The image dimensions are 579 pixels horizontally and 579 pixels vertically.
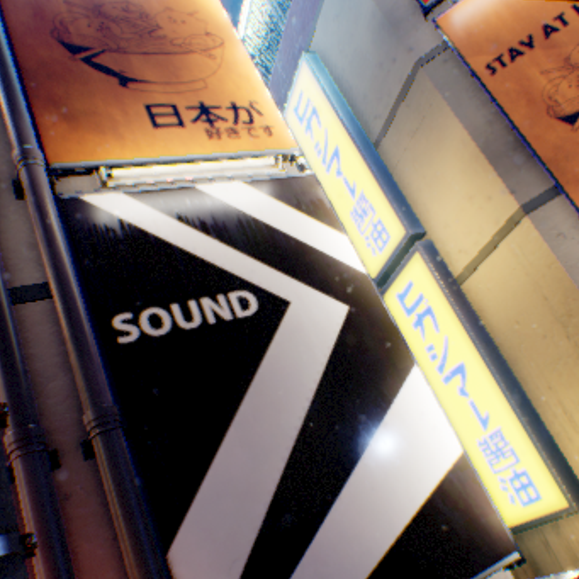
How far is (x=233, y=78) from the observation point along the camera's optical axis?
22.1ft

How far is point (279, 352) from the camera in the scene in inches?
188

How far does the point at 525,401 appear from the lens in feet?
24.9

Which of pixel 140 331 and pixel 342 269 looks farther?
pixel 342 269

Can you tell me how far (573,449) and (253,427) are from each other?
16.8 feet

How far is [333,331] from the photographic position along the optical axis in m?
5.04

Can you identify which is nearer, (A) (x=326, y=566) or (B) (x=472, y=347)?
(A) (x=326, y=566)

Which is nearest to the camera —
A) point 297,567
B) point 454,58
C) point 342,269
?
point 297,567

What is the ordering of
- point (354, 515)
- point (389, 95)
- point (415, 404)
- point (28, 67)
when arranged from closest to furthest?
point (354, 515), point (415, 404), point (28, 67), point (389, 95)

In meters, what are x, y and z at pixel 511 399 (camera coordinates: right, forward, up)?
(3.23, 7.54, -1.60)

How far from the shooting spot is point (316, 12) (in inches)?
425

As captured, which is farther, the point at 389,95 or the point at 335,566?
the point at 389,95

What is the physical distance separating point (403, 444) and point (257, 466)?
1.30 meters

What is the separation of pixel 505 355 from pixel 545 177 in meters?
2.62

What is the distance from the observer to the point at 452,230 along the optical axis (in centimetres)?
845

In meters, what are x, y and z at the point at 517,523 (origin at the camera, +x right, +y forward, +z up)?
(3.48, 7.84, -3.57)

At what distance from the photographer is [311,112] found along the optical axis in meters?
11.0

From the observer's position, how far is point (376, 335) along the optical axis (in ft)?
16.9

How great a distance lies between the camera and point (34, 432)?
3.72 metres

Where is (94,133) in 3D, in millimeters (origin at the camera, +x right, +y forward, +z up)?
(-1897, 5620, 1526)

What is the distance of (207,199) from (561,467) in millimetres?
5865

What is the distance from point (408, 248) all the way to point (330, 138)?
283 centimetres

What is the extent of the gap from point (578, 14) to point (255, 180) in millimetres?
5278
